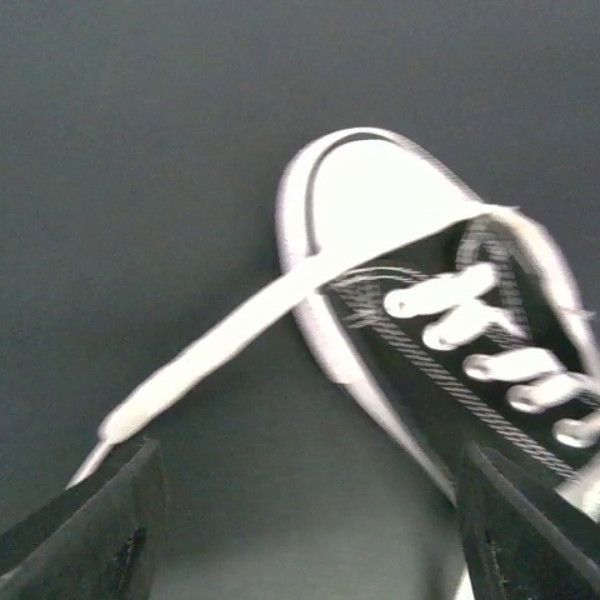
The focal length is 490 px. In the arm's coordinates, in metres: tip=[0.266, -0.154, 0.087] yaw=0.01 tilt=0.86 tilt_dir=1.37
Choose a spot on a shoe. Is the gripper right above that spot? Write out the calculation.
Shoe: at (434, 299)
Spot straight below the gripper: (254, 487)
Error right in the picture ≈ 0.050 m
Error up in the picture ≈ 0.057 m
Picture right, in the arm's axes = (cos(yaw), sin(yaw)) = (cos(0.01), sin(0.01)) = (1.000, 0.010)
Picture up, in the arm's axes = (-sin(yaw), cos(yaw)) = (-0.010, 1.000)
Move = error right × picture right + error up × picture up = 0.050 × (1.000, 0.010) + 0.057 × (-0.010, 1.000) = (0.049, 0.058) m
Goal = tip + move = (0.266, -0.154) + (0.049, 0.058) = (0.315, -0.096) m
Distance to move = √(0.049² + 0.058²) = 0.076 m
Lined up (within 0.02 m)? 0.076 ≥ 0.02, so no
